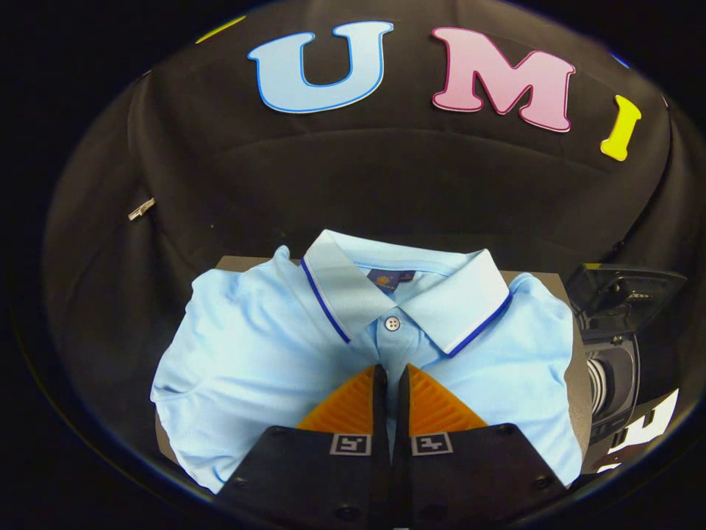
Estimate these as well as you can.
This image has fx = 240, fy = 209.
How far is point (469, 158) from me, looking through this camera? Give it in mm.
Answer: That's 479 millimeters.
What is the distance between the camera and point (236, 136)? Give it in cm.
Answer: I'd estimate 50.8 centimeters.
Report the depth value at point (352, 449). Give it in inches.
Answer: 2.3 inches, roughly.
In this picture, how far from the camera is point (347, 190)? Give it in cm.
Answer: Depth: 61.2 centimeters.
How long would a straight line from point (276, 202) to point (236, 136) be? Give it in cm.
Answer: It comes to 27.0 centimeters.
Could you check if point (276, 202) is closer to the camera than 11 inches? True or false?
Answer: false
